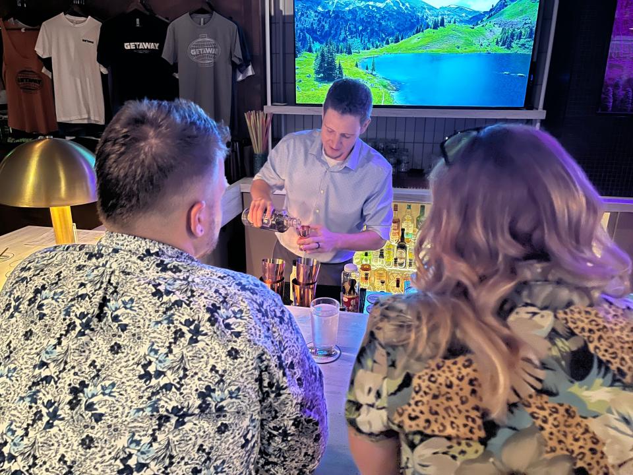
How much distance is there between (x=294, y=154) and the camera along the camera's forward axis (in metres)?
2.49

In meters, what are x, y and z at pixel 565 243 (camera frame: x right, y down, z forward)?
(0.40, 0.01, 0.75)

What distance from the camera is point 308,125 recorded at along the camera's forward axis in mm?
3768

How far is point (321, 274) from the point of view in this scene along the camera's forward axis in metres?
2.49

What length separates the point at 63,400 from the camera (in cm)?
78

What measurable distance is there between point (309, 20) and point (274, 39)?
36 centimetres

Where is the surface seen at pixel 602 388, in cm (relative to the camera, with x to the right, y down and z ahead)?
(44, 23, 72)

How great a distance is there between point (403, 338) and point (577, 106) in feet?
9.88

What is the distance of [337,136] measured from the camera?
2184mm

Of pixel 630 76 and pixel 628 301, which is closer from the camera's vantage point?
pixel 628 301

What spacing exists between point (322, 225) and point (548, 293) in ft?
5.80

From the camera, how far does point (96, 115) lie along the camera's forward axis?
3922 millimetres

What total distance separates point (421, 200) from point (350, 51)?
1.22 m

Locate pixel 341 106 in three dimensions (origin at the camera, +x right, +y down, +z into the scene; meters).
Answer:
(0.11, -0.58, 2.09)

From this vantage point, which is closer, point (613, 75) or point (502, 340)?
point (502, 340)

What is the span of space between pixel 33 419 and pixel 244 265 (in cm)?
324

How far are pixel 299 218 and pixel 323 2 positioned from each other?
1774 millimetres

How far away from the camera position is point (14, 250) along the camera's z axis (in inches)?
92.4

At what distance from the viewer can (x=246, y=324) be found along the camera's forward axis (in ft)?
2.74

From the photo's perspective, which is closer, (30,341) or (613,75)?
(30,341)

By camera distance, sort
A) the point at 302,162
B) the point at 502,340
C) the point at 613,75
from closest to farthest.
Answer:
the point at 502,340 → the point at 302,162 → the point at 613,75

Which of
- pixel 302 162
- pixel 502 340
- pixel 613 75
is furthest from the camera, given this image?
pixel 613 75

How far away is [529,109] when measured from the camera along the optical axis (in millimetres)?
3363
